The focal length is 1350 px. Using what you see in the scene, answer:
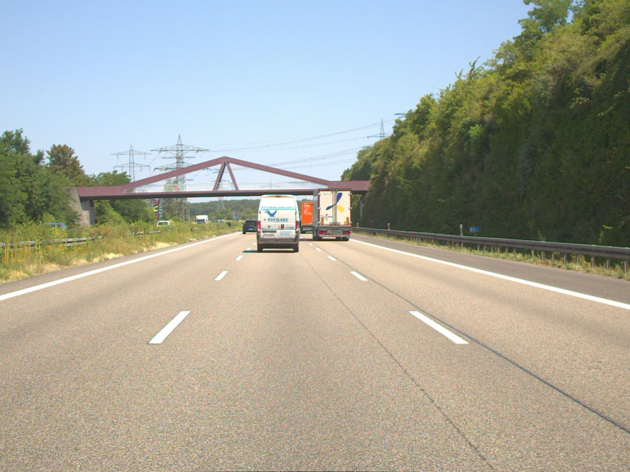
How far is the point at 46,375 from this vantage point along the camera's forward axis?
511 inches

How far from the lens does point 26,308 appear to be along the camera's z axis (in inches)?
876

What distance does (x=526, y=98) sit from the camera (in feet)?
241

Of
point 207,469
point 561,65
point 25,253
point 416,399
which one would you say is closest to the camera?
point 207,469

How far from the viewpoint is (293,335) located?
58.1 ft

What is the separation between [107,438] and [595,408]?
404cm

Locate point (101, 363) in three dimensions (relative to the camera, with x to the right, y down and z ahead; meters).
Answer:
(-2.24, 1.33, 14.15)

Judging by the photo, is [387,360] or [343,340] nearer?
[387,360]

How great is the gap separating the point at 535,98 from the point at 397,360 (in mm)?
59128

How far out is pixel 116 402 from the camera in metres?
11.3

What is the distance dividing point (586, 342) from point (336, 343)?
312 centimetres

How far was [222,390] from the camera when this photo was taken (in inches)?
468

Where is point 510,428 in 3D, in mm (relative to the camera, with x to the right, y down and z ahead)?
(1427, 1404, 9895)

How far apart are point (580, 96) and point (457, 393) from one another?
5276 cm

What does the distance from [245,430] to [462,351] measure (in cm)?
639

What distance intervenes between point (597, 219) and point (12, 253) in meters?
26.3

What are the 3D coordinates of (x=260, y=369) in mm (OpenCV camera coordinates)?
(-558, 1362, 13876)

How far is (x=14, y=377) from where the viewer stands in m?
12.9

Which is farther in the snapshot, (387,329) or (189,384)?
(387,329)

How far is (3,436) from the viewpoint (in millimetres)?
9329

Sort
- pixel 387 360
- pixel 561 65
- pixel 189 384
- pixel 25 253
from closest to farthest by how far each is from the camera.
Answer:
pixel 189 384, pixel 387 360, pixel 25 253, pixel 561 65

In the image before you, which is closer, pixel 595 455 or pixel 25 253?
pixel 595 455

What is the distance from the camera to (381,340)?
1701 cm
